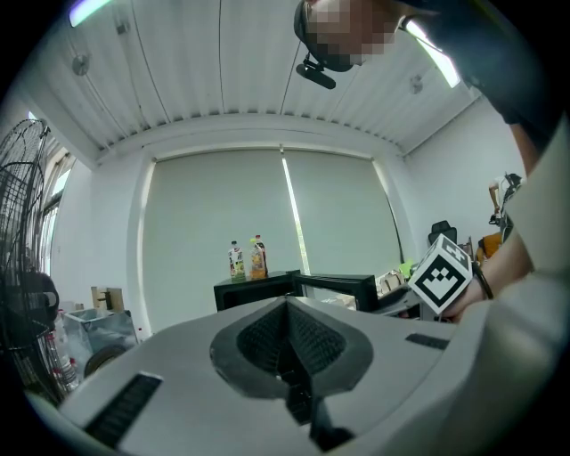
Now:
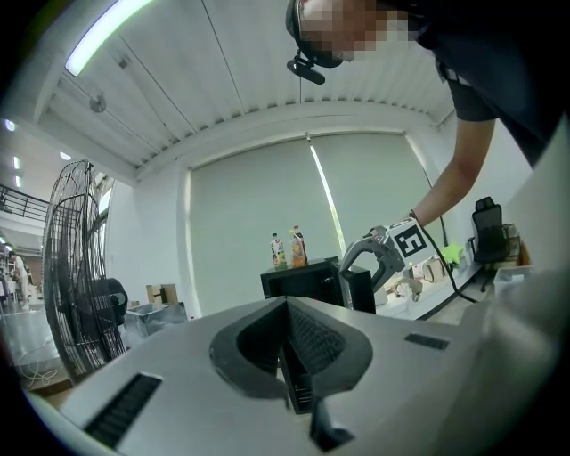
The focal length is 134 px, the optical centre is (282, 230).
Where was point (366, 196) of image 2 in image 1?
[330, 212]
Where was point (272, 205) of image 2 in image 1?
[235, 211]
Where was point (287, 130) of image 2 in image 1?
[262, 138]
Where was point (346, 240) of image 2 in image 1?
[308, 255]
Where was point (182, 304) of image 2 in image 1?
[128, 312]
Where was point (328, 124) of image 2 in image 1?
[303, 139]
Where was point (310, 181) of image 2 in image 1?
[277, 191]
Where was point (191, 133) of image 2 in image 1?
[165, 122]
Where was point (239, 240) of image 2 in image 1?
[195, 246]
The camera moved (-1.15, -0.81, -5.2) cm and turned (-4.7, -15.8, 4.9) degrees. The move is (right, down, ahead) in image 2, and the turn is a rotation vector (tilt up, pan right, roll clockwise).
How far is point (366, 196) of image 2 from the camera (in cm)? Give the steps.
Same point in image 1: (330, 212)
Lens distortion: too large to triangulate
Depth by eye: about 140.6 cm
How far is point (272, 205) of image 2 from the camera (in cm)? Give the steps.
Same point in image 1: (235, 211)
Lens distortion: small
Without the rotation = (235, 211) rotated by (4.7, 15.8, -4.9) degrees = (272, 203)
Disparity in y = 203 - 205 = -2 px, too small to triangulate
Depth by eye: about 149.2 cm
